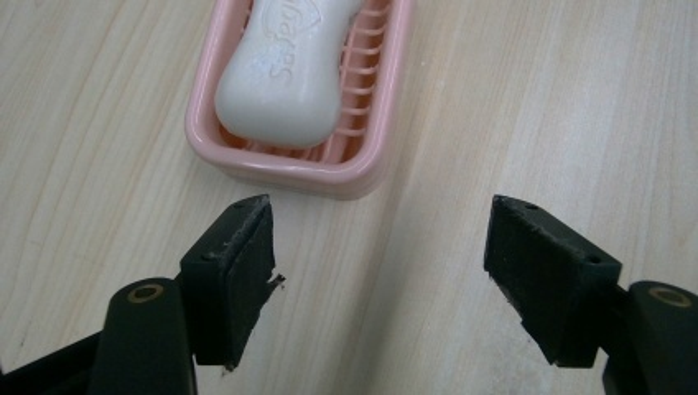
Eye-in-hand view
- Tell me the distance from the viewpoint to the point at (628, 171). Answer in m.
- 0.159 metres
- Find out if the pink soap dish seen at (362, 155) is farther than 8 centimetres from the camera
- Yes
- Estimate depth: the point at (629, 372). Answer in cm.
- 6.0 centimetres
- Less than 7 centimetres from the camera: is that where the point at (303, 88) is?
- No
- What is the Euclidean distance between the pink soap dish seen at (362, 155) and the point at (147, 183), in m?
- 0.116 metres
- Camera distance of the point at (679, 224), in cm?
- 15.4 centimetres
